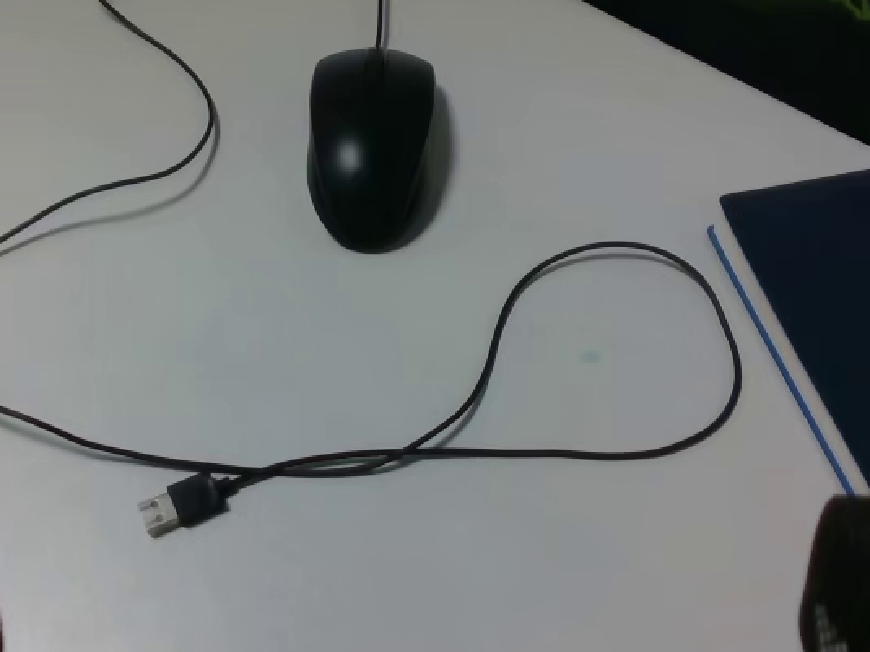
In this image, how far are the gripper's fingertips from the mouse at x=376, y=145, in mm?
304

